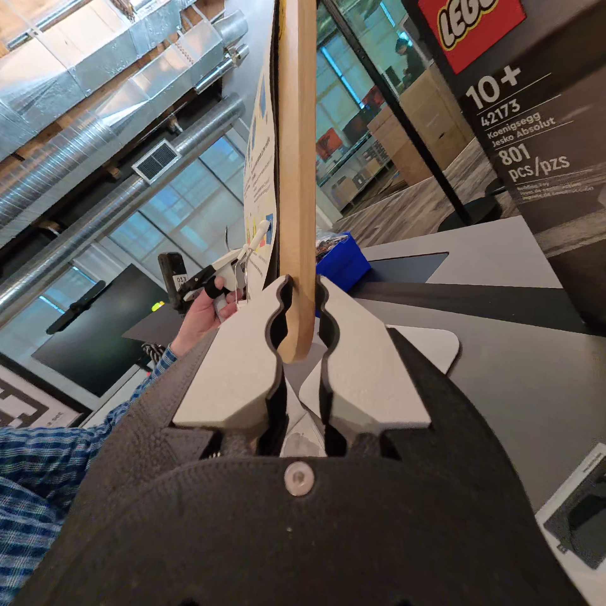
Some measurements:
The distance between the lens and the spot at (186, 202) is 4.97 meters.
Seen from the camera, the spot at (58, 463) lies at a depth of 0.38 meters.
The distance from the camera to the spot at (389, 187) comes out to 4.27 meters.
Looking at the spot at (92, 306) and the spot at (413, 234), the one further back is the spot at (92, 306).
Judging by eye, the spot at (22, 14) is 2.10 meters from the camera.
